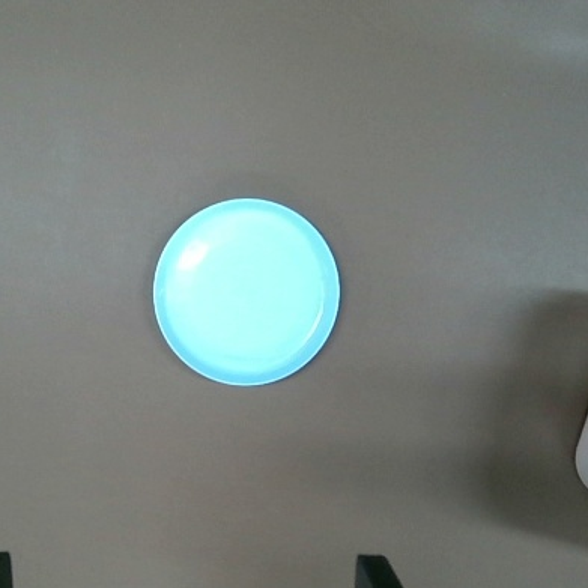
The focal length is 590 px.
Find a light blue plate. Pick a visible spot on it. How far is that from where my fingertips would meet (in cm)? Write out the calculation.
Where the fingertips would meet: at (183, 587), depth ≈ 16.4 cm
Light blue plate: at (247, 277), depth ≈ 59.2 cm
Forward = object depth - fingertip depth = 59.2 - 16.4 = 42.8 cm
Right of the fingertips ≈ 3.8 cm
Down from the fingertips ≈ -15.3 cm
Straight-line distance = √(forward² + right² + down²) = √(42.8² + 3.8² + (-15.3)²) = 45.6 cm
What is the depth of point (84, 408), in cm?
62.4
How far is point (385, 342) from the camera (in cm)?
60.0
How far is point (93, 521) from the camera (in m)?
0.638
